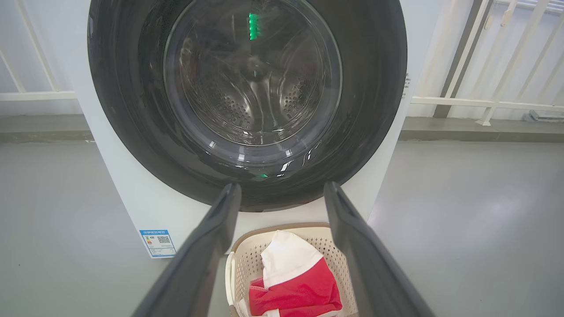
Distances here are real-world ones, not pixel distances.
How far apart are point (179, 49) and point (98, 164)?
33.79 inches

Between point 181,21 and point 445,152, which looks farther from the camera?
point 445,152

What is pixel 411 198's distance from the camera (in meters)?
0.961

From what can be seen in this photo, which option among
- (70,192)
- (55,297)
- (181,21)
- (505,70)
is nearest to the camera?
(181,21)

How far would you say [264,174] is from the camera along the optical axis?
1.574 feet

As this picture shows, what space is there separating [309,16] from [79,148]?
1.216 m

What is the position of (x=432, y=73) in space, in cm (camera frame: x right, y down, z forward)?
(97.6, -61.6, 135.2)

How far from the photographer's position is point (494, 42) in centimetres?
123.4

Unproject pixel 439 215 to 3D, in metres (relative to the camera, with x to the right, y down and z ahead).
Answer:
(0.661, 0.200, 0.882)

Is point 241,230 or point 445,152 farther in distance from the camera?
point 445,152

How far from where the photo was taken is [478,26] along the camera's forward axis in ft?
3.913

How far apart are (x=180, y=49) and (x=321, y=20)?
9.53 inches

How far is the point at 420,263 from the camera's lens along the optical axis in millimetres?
681

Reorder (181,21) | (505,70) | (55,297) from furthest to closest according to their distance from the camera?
(505,70) > (55,297) > (181,21)

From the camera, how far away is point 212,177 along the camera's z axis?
0.440 metres

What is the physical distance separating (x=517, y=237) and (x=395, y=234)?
557mm

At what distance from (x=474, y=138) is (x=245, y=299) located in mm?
1843

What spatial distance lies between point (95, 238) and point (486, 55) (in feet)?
7.128

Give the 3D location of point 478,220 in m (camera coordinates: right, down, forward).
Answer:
(0.840, 0.223, 0.884)

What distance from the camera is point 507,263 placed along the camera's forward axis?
709mm

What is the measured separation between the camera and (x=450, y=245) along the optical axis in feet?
2.475

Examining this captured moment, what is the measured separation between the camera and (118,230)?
650mm

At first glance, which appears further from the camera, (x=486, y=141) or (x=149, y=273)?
(x=486, y=141)
